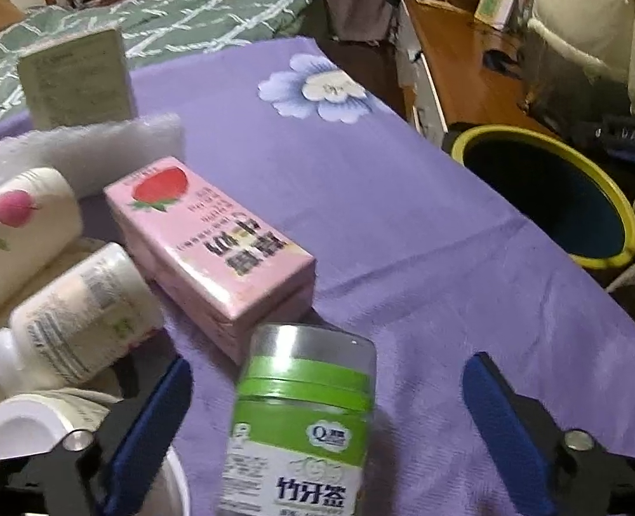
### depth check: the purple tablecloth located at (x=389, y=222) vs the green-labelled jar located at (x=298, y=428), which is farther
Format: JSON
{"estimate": "purple tablecloth"}

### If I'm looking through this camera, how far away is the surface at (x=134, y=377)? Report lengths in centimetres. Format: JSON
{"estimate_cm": 16.4}

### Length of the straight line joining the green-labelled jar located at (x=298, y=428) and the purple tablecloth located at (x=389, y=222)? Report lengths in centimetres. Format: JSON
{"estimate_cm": 15.8}

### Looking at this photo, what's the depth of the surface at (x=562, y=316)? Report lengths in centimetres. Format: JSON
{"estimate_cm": 19.0}

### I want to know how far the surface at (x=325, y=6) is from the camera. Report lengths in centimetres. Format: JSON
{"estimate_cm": 185.1}

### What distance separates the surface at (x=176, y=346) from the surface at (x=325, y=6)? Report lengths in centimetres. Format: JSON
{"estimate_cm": 221.3}

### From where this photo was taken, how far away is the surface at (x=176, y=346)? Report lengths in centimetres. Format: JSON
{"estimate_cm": 17.8}

